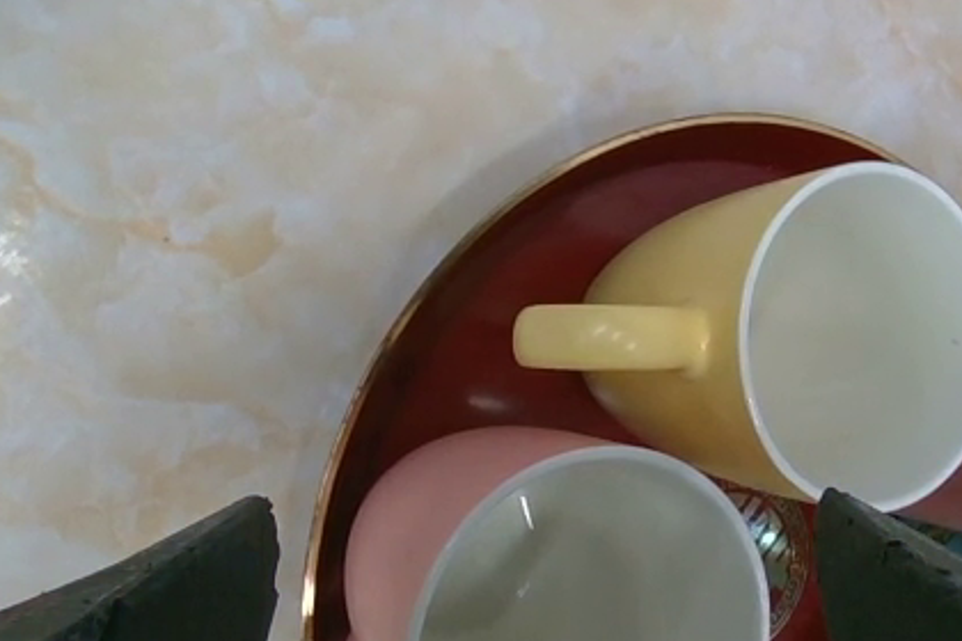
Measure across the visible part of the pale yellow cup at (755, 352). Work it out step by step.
Real size ≈ 6.9 cm
Opposite edges: (737, 481), (780, 182)
Apparent size = √((780 - 737)² + (481 - 182)²) = 302 px
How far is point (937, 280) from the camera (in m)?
0.226
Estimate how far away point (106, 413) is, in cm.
23.2
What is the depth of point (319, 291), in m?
0.254
